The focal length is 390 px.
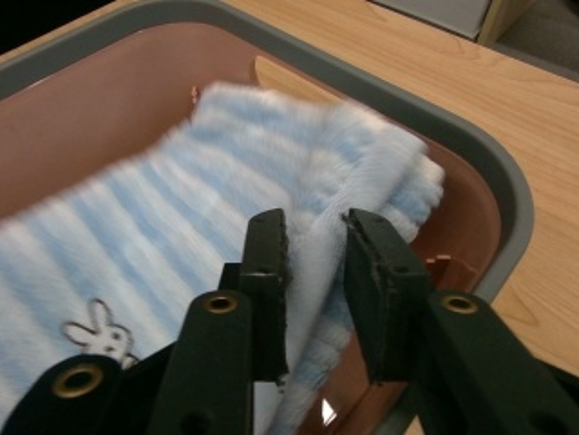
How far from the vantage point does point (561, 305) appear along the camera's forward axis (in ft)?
0.610

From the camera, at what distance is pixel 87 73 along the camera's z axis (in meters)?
0.180

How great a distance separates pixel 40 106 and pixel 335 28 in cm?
24.1

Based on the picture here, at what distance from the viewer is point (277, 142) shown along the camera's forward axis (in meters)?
0.173

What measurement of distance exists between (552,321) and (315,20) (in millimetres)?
282

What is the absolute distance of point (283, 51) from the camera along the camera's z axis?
0.168m

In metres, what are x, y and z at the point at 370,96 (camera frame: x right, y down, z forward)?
(0.030, -0.044, 0.146)

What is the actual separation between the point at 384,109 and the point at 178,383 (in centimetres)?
12.1

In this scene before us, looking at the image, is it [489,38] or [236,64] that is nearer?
[236,64]

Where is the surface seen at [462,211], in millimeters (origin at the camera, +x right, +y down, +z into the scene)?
(59, -2, 134)

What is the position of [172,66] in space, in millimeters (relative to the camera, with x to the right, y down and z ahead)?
(-62, -79, 205)

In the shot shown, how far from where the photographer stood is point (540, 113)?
0.856ft

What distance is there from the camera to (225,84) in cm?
20.5

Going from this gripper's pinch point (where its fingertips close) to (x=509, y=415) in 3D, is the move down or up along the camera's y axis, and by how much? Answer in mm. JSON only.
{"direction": "down", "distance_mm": 17}

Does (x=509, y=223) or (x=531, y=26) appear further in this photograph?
(x=531, y=26)

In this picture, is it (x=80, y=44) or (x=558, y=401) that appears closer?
(x=558, y=401)

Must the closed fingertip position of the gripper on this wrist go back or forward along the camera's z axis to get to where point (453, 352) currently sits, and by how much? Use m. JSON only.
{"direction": "back", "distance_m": 0.054}

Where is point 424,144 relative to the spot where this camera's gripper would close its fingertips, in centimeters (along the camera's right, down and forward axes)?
(3.8, -3.0, 1.7)

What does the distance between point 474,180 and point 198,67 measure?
150 mm

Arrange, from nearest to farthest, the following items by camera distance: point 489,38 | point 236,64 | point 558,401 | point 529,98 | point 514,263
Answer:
point 558,401, point 514,263, point 236,64, point 529,98, point 489,38

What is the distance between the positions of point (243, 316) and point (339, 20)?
32.9 centimetres

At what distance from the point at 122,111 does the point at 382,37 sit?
0.718 feet

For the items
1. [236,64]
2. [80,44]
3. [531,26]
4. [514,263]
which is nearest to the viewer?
[514,263]

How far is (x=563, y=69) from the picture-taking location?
3.925 ft

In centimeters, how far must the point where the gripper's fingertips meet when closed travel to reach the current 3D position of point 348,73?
7.4

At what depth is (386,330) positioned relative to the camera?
0.240 ft

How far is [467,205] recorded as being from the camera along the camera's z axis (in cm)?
13.4
